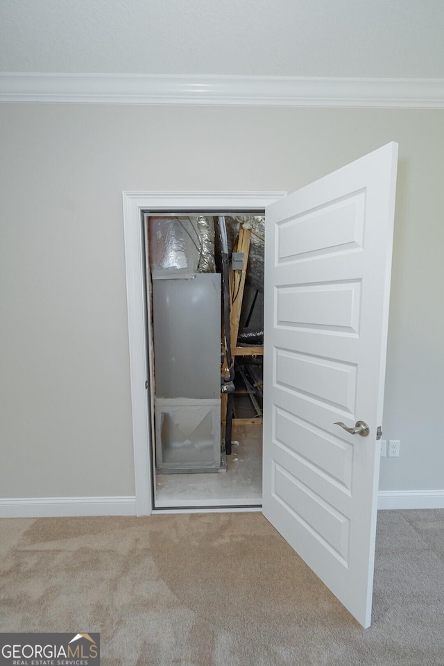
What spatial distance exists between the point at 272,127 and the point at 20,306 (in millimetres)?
1808

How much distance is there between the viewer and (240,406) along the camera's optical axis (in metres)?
3.79

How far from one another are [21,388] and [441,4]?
2766mm

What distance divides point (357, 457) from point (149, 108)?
205cm

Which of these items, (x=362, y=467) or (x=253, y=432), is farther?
(x=253, y=432)

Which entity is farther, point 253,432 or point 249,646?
point 253,432

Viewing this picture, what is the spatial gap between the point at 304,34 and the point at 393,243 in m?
1.13

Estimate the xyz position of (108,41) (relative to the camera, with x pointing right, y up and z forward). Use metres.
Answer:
(-0.52, 1.35, 1.33)

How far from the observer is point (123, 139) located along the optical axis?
5.35 ft

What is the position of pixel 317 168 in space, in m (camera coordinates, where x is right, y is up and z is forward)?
(0.55, 0.95, 1.67)

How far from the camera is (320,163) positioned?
167 centimetres

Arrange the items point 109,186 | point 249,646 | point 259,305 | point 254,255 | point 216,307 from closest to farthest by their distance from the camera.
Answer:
point 249,646
point 109,186
point 216,307
point 254,255
point 259,305

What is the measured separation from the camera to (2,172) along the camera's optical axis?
1.63 m

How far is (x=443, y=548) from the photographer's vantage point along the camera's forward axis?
1617 millimetres

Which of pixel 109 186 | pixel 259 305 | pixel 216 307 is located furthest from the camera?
pixel 259 305

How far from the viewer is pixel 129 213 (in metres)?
1.65

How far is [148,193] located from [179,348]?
4.11 feet

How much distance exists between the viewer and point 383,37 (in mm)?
1313

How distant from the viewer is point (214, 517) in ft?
6.07

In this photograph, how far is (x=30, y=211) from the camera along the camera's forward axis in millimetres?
1658

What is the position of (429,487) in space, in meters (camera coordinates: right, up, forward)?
(1.37, -1.02, 1.90)

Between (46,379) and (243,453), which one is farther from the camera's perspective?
(243,453)

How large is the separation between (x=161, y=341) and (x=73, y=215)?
1.15 metres
